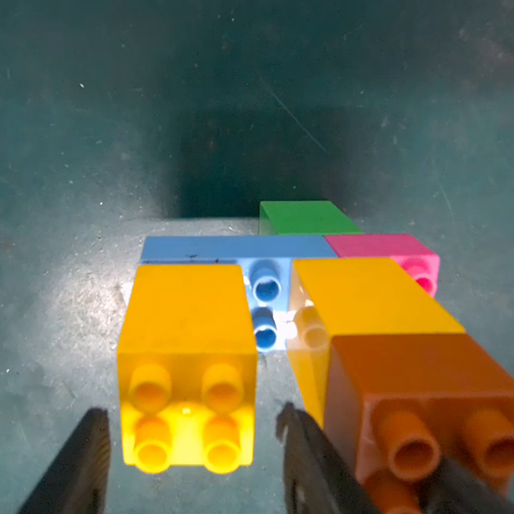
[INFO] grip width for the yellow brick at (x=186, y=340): 3cm
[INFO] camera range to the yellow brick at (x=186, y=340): 9cm
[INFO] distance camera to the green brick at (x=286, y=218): 16cm
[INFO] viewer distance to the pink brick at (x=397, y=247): 13cm
